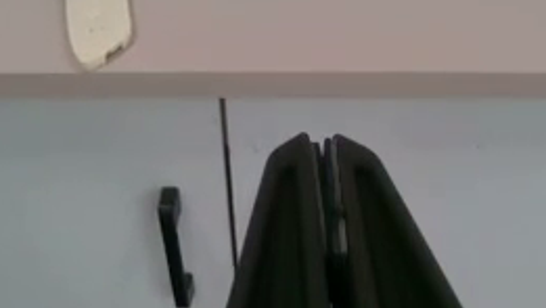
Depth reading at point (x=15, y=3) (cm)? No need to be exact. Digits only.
50

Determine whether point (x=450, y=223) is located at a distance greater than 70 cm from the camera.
no

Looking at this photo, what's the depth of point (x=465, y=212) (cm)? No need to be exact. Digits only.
50

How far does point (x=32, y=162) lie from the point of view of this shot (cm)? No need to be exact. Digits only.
48

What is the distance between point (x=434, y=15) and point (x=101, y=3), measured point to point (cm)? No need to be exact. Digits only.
23

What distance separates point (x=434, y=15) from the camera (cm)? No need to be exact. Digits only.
47

